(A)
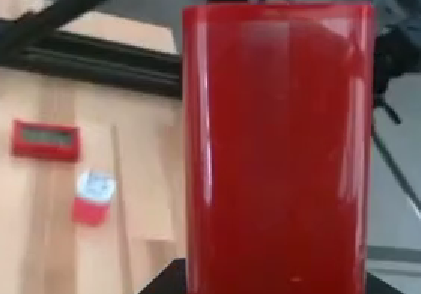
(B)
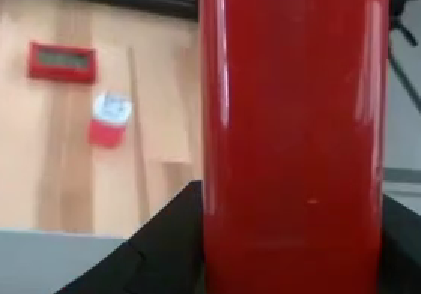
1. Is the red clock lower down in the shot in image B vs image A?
no
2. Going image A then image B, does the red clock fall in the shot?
no
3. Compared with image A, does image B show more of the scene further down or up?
down
